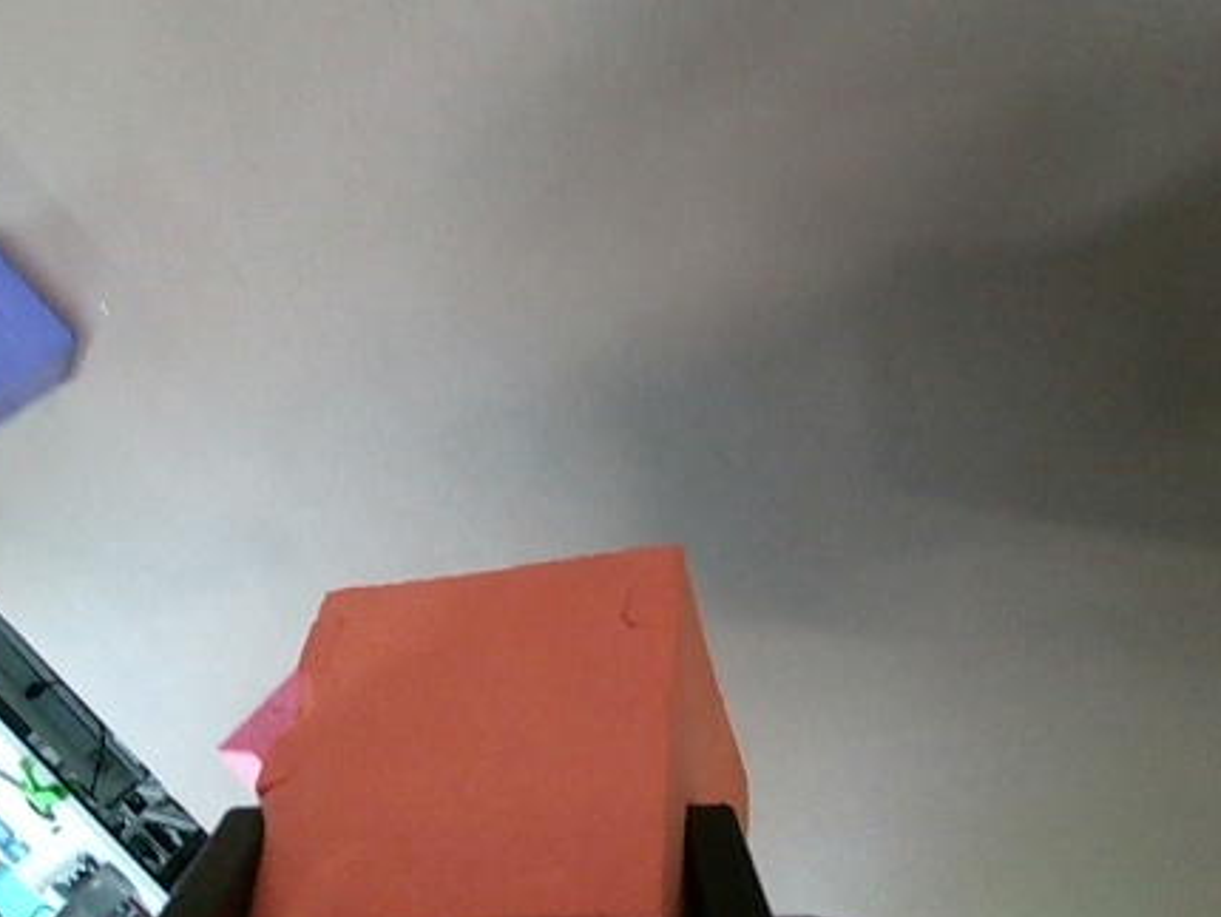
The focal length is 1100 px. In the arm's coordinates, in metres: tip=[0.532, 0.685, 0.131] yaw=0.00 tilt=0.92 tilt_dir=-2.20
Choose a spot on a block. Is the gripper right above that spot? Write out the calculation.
Block: pixel (489, 765)
Going straight down, the gripper lands at: (482, 855)
Offset right in the picture: about 0.002 m
Offset up in the picture: about 0.028 m
Picture right, in the arm's axes = (cos(yaw), sin(yaw)) = (cos(0.00), sin(0.00)) = (1.000, 0.000)
Picture up, in the arm's axes = (-sin(yaw), cos(yaw)) = (0.000, 1.000)
Move = offset right * picture right + offset up * picture up = 0.002 * (1.000, 0.000) + 0.028 * (0.000, 1.000) = (0.002, 0.028) m
Goal = tip + move = (0.532, 0.685) + (0.002, 0.028) = (0.534, 0.713) m
Distance to move = sqrt(0.002^2 + 0.028^2) = 0.028 m
Lined up (within 0.02 m)? 0.028 >= 0.02, so no
